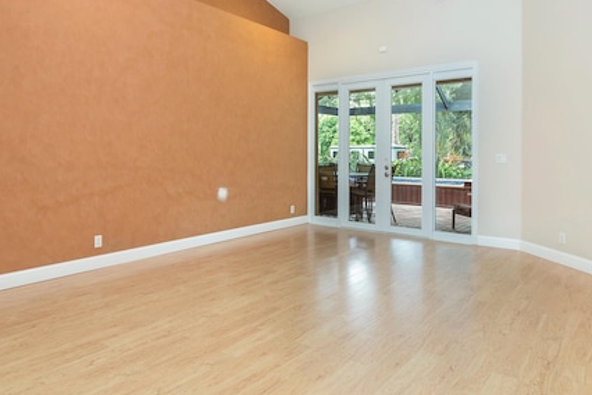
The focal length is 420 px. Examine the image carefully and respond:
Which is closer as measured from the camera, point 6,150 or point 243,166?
point 6,150

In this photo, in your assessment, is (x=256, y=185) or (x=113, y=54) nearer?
(x=113, y=54)

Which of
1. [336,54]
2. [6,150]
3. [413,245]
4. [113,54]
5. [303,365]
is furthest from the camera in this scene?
[336,54]

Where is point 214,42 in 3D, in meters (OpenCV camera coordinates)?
(-1.13, -2.16, 5.55)

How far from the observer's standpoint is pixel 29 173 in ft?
12.4

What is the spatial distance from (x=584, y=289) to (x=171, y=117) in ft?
15.3

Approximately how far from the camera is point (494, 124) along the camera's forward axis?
18.6ft

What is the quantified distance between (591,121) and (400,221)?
2890 millimetres

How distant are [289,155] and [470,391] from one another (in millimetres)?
5201

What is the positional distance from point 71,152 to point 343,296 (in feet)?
9.94

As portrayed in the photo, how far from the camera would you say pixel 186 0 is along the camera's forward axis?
5.11m

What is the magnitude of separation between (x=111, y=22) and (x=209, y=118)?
1.74m

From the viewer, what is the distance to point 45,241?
398cm

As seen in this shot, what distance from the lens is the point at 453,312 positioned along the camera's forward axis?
3.40m

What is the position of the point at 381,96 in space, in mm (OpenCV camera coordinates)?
(1328, -1602, 6531)

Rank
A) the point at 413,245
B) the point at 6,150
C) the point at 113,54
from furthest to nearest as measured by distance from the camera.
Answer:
the point at 413,245
the point at 113,54
the point at 6,150

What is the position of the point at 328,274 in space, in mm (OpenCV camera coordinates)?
(320, 771, 4379)

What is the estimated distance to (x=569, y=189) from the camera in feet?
15.8

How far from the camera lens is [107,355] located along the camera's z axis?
2.57 m

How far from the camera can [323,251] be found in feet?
17.8

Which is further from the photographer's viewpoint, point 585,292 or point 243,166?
point 243,166

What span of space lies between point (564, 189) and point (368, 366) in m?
3.66

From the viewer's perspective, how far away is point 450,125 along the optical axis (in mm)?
5961
